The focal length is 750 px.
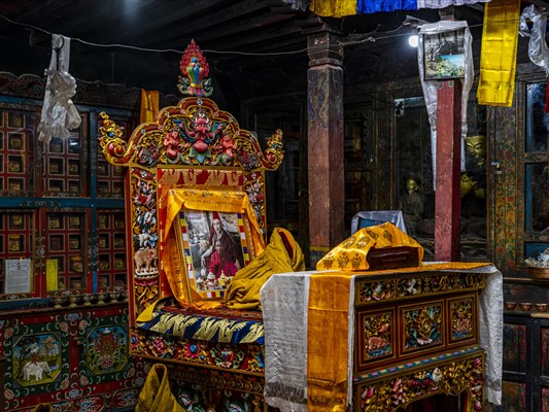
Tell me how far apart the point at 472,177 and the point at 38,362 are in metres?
4.52

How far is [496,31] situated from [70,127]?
3.44 m

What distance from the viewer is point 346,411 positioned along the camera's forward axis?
12.7 ft

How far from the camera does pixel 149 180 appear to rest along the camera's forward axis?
5308mm

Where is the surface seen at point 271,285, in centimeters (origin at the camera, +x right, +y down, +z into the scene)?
(-2, 44, 418)

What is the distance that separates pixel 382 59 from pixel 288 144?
63.3 inches

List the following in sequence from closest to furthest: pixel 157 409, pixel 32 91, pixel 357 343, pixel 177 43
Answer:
1. pixel 357 343
2. pixel 157 409
3. pixel 32 91
4. pixel 177 43

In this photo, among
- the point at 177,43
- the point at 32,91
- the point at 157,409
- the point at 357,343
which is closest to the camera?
the point at 357,343

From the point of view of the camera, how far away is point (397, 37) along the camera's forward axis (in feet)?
25.1

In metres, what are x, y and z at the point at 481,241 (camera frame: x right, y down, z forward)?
(2.07, 0.36, 7.53)

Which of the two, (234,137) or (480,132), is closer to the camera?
(234,137)

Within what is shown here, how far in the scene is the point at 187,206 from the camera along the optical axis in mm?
5369

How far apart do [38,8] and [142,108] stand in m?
1.42

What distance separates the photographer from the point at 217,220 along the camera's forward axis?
5626mm

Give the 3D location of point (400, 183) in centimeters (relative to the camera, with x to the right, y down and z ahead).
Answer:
(136, -24, 814)

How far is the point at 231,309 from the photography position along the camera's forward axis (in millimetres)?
5056

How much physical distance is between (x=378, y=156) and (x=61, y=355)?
3.87 m

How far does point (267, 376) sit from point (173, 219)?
152cm

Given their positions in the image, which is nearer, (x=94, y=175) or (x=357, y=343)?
(x=357, y=343)

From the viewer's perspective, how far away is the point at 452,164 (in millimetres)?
5332

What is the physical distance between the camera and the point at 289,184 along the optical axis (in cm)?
912

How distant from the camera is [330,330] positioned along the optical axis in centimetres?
394

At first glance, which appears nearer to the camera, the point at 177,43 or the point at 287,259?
the point at 287,259
